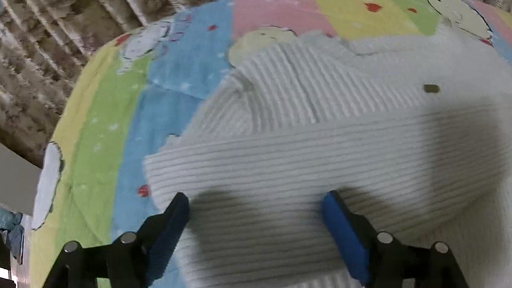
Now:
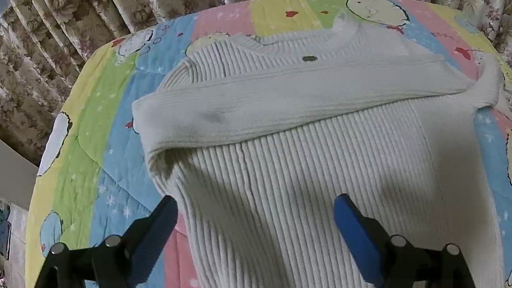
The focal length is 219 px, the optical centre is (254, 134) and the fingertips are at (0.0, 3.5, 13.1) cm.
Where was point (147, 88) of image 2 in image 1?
[169, 121]
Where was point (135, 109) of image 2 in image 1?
[153, 174]
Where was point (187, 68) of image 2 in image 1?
[239, 92]
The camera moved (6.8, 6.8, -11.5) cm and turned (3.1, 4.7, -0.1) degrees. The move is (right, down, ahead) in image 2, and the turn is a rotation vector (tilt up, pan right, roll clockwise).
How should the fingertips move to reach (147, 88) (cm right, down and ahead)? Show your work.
In image 1: (169, 121)
Lens distortion: too large to triangulate
Estimated depth ≈ 30.0 cm
Right of the camera ≈ -16.2 cm
Down from the camera ≈ -7.0 cm
Offset = (right, down, depth) − fingertips = (-16.2, -7.0, 30.0) − (0.0, 3.5, 13.1) = (-16.2, -10.5, 16.9) cm
Between the fingers? no
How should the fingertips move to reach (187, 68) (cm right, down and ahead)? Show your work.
In image 1: (239, 92)
Lens distortion: too large to triangulate
Estimated depth ≈ 28.4 cm
Right of the camera ≈ -9.3 cm
Down from the camera ≈ -9.2 cm
Offset = (right, down, depth) − fingertips = (-9.3, -9.2, 28.4) − (0.0, 3.5, 13.1) = (-9.3, -12.7, 15.3) cm
Between the fingers? no
